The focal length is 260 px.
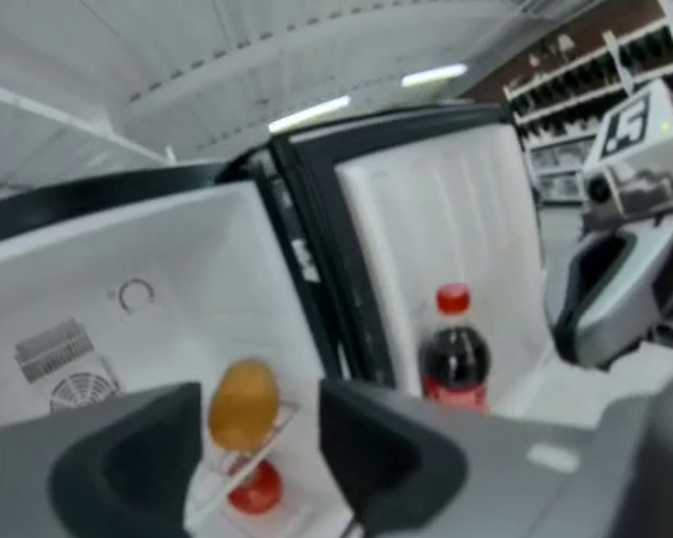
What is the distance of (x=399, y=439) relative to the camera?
0.059 m

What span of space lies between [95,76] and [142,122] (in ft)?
3.142

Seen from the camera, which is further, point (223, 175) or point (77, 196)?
point (223, 175)

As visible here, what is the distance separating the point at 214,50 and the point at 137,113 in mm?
936

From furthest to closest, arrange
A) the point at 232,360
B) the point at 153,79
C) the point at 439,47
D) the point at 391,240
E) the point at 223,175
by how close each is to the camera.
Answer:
the point at 439,47, the point at 153,79, the point at 232,360, the point at 391,240, the point at 223,175

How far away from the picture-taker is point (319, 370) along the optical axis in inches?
9.28

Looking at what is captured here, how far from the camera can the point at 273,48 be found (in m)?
1.872

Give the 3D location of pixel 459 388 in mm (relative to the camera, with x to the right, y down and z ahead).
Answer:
(113, 104, 224)

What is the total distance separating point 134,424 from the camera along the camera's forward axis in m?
0.052

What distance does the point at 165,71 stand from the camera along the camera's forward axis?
5.088 ft

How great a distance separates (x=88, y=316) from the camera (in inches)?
8.09

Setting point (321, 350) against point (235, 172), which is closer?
point (235, 172)

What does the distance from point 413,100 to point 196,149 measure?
4771 mm

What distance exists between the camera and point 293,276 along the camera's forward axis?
0.220 m

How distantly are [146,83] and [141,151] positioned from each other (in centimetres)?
130.7

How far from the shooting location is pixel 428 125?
0.255 metres

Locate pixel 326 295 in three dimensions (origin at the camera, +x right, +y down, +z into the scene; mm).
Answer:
(-8, 21, 211)

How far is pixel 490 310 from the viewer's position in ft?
1.092

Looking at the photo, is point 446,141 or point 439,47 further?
point 439,47

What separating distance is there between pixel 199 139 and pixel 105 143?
2.937m

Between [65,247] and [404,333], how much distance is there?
253mm

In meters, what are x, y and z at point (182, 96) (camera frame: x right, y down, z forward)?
(-1.348, -1.651, 1.832)

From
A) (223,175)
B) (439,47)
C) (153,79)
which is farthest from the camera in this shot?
(439,47)
